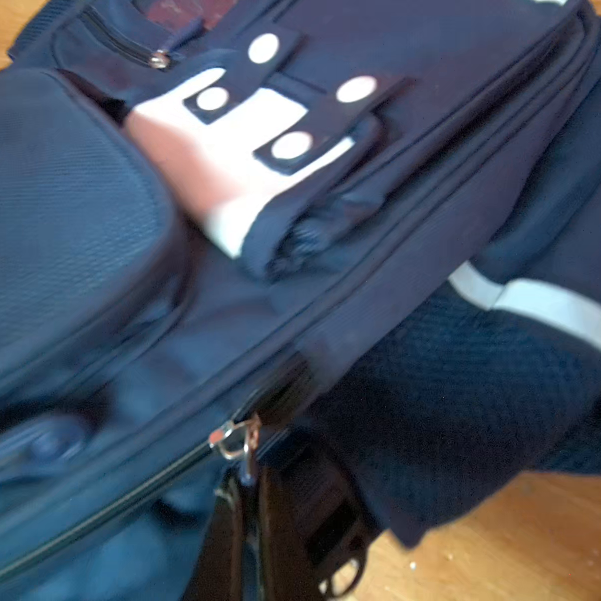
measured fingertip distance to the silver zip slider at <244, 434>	1.1 centimeters
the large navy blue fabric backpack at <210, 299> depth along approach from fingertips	3.5 centimeters
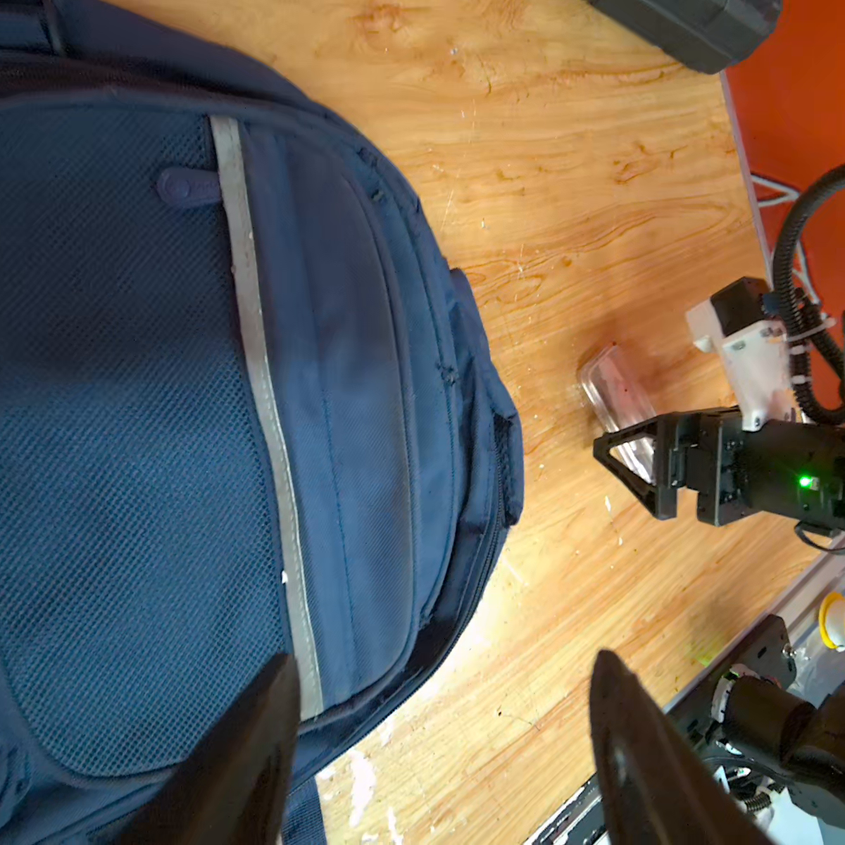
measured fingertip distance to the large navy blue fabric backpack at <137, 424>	15.1 centimeters
